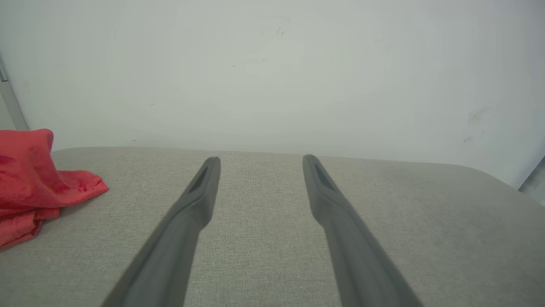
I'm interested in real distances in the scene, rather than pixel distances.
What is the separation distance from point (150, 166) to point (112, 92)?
0.298 metres

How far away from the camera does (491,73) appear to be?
0.636 meters

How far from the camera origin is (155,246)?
0.062m

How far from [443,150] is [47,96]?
1.233 m

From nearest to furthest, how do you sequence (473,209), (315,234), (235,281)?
(235,281) < (315,234) < (473,209)

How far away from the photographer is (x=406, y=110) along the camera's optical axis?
65.2 centimetres

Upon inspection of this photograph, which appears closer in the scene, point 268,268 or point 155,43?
point 268,268

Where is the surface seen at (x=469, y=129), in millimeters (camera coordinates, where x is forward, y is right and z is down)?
(723, 716, -61)

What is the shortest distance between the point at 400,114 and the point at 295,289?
63.8cm

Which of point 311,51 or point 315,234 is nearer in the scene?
point 315,234

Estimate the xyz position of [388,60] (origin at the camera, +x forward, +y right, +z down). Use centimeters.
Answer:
(57.4, 32.7, -24.1)

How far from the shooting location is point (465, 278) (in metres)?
0.238

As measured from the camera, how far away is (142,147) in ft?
1.436

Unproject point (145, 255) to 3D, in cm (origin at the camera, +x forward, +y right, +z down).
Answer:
(6.0, -3.7, 3.2)

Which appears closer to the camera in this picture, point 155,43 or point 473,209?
point 473,209

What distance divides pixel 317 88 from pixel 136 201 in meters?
0.493

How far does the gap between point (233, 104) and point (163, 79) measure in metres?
0.183

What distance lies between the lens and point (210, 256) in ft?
0.744

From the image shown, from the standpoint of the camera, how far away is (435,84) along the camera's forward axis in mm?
626

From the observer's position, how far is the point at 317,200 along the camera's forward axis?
8.1 centimetres

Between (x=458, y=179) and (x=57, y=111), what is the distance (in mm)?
1014

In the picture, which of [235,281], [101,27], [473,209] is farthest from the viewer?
[101,27]

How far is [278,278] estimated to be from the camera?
215mm
